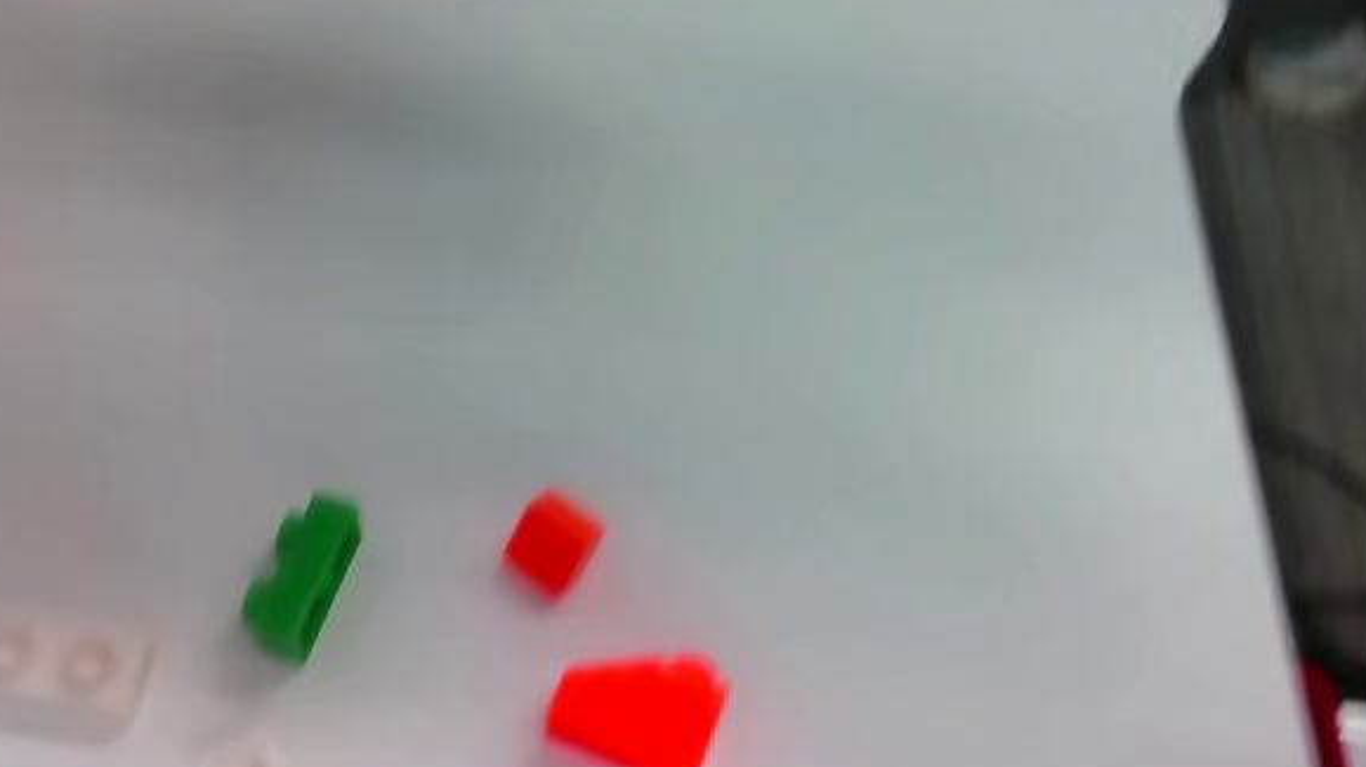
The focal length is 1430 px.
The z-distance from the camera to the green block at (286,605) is 28 centimetres.
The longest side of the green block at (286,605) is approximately 3 centimetres.
